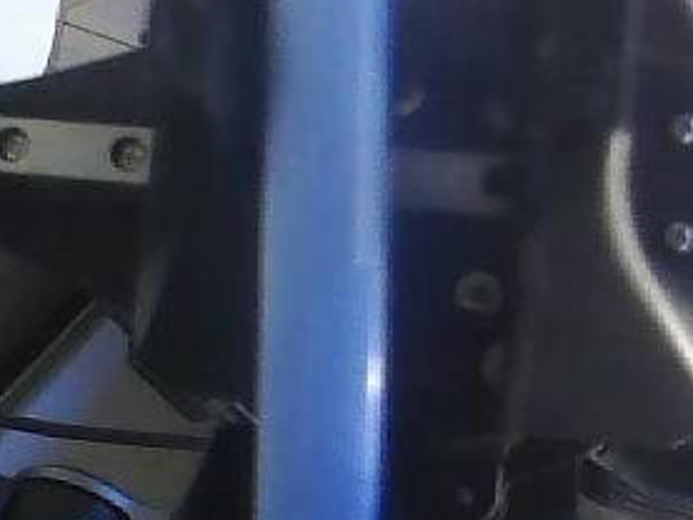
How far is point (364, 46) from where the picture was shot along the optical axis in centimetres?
8.0

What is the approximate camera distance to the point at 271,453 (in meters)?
0.084

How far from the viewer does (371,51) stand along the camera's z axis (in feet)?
0.264

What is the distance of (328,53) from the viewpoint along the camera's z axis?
8.0cm

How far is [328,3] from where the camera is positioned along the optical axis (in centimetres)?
7.9

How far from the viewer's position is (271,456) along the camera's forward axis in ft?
0.276

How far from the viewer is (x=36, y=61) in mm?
718
